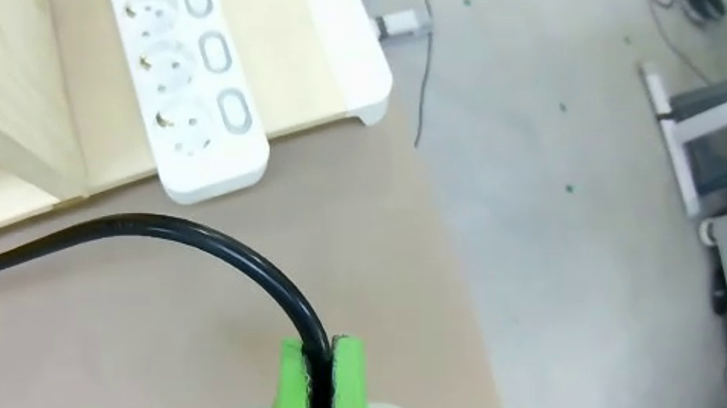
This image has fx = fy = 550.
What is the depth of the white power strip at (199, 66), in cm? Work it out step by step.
True size: about 6.8 cm
Edge pixels: (134, 86), (236, 55)
Size in the image = sqrt((236 - 134)^2 + (86 - 55)^2) = 107 px
Distance = focal length * true size / size in the image = 550 * 6.8 / 107 = 35.0 cm
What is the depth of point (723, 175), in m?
1.371
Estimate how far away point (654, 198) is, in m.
1.491
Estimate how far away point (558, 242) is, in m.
1.424
